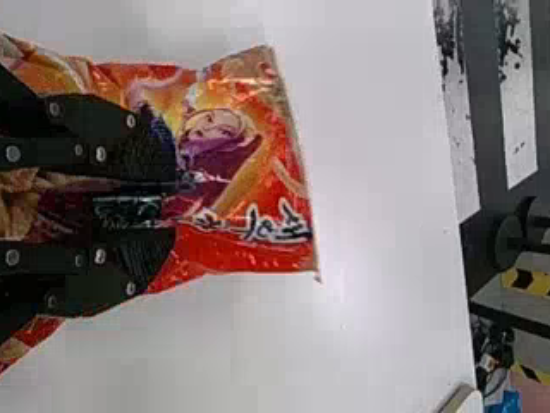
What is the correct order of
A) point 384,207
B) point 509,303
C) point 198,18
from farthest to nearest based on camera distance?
point 509,303 → point 384,207 → point 198,18

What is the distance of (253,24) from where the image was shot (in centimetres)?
30.4

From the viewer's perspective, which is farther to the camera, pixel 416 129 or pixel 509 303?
pixel 509 303

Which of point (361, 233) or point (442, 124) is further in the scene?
point (442, 124)

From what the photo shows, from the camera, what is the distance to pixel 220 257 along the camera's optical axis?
255mm

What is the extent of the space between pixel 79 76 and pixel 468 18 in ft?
6.655

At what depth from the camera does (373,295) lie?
413 mm

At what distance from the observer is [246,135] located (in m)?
0.249

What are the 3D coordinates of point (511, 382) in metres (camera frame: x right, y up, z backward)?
(1.539, -1.150, -2.340)

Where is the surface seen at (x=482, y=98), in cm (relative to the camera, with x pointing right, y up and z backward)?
(107.6, 55.9, -187.4)

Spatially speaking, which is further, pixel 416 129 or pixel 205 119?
pixel 416 129

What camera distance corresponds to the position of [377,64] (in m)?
0.383

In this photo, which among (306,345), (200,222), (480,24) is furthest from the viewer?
(480,24)

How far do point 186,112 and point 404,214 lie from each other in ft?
0.935

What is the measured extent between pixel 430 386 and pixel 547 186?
258.1 cm

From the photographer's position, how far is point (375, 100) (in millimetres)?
386

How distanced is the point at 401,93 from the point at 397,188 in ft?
0.346

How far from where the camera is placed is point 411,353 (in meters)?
0.463

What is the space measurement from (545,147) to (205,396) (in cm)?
282.3

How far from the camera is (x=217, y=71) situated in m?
0.254

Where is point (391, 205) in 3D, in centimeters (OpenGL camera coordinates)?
(13.1, 0.1, -41.4)

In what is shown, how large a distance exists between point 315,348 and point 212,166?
0.225 meters

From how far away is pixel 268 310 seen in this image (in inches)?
13.28
